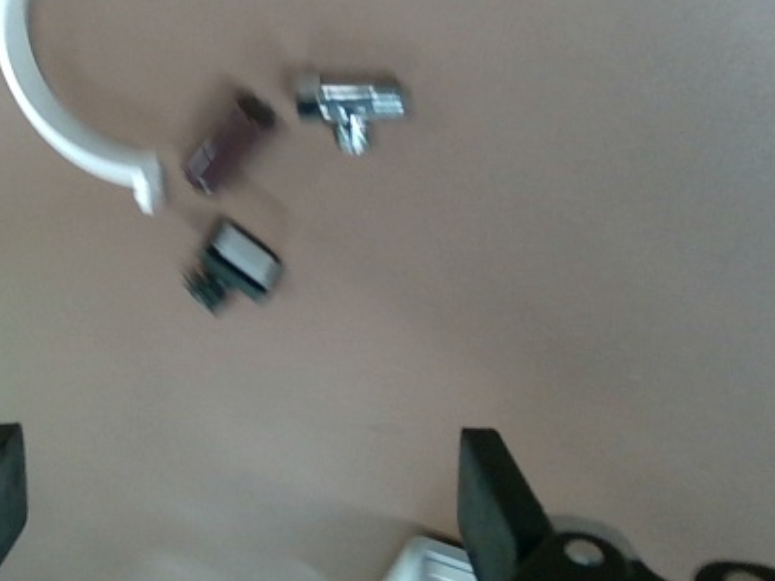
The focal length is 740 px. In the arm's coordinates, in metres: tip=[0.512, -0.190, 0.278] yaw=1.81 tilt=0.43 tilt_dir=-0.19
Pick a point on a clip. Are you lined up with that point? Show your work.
Clip: at (12, 29)
Spot straight below the gripper: (364, 67)
Offset right in the image ≈ -0.205 m
Offset up in the image ≈ 0.017 m
Image right, in the arm's axes = (cos(yaw), sin(yaw)) = (cos(1.81), sin(1.81)) = (-0.237, 0.972)
Image up, in the arm's axes = (-sin(yaw), cos(yaw)) = (-0.972, -0.237)
Move = offset right · image right + offset up · image up = -0.205 · (-0.237, 0.972) + 0.017 · (-0.972, -0.237) = (0.032, -0.203) m
Target = tip + move = (0.512, -0.190) + (0.032, -0.203) = (0.544, -0.393) m
Length of the move = √(0.032² + (-0.203)²) = 0.206 m
Lined up (within 0.02 m)? 0.206 ≥ 0.02, so no
